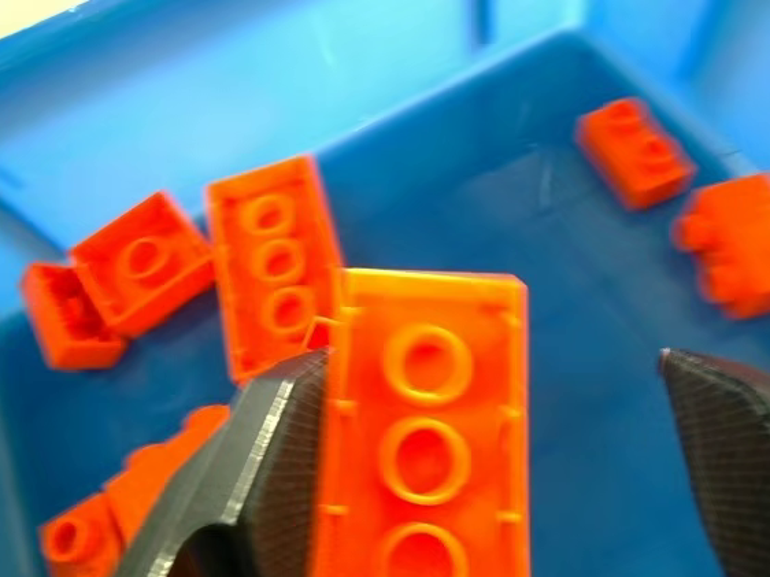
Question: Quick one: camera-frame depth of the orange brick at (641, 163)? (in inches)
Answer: 6

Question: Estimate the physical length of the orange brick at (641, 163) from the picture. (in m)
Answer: 0.03

